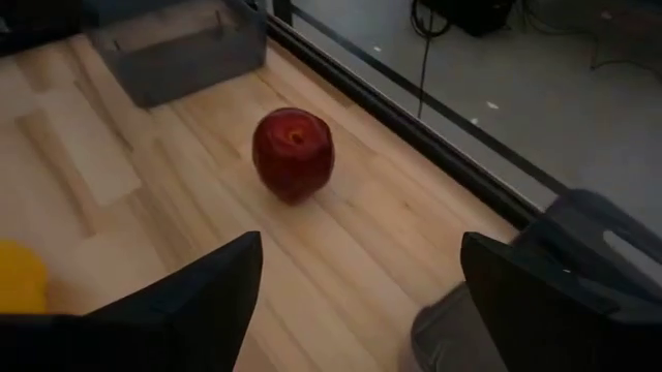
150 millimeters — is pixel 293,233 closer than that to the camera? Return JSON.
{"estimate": false}

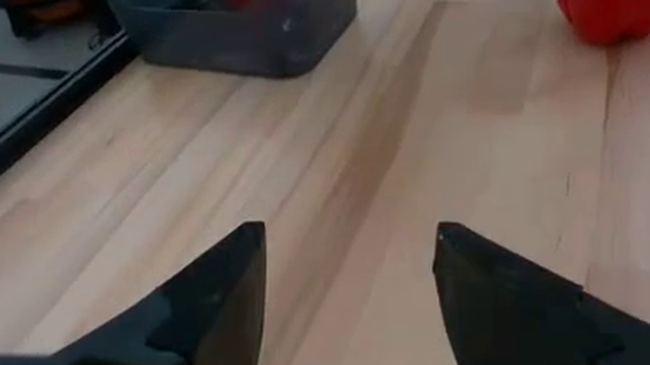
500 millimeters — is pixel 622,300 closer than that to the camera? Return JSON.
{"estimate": true}

